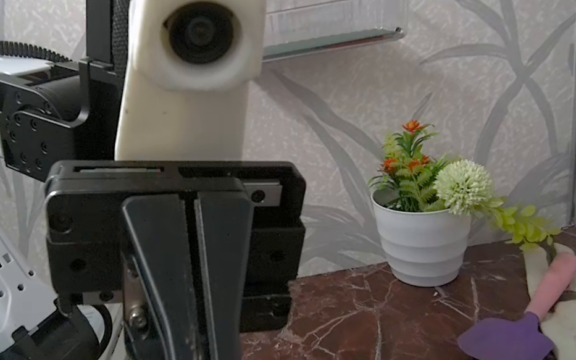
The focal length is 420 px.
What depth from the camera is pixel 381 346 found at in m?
0.520

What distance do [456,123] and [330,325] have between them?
14.82 inches

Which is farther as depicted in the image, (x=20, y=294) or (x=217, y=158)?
(x=20, y=294)

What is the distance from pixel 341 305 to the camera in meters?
0.602

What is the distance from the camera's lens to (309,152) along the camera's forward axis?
70.9 centimetres

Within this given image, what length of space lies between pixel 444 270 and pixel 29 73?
548 millimetres

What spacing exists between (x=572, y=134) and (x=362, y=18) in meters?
0.427

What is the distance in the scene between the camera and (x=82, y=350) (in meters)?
0.390

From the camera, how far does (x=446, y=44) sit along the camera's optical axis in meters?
0.690

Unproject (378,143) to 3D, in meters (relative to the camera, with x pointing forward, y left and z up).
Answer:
(0.721, -0.141, 0.055)

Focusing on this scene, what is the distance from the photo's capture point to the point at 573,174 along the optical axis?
2.515ft

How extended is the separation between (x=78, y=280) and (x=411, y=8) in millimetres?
640

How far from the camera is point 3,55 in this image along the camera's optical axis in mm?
281

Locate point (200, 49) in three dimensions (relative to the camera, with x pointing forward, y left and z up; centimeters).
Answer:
(12.1, 2.6, 3.6)

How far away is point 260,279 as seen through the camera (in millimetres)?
181

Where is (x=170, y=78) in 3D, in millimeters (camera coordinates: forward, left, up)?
(121, 36, 28)

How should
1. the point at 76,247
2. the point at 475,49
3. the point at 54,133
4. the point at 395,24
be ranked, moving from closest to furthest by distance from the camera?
the point at 76,247 < the point at 54,133 < the point at 395,24 < the point at 475,49

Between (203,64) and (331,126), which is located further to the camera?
(331,126)

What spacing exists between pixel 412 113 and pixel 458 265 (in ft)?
0.770

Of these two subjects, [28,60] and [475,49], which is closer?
[28,60]

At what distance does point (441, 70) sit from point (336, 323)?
15.81 inches

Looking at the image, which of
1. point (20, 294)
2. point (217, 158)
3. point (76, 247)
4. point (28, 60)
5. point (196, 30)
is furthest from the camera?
point (20, 294)

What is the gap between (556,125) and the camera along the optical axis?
29.50 inches
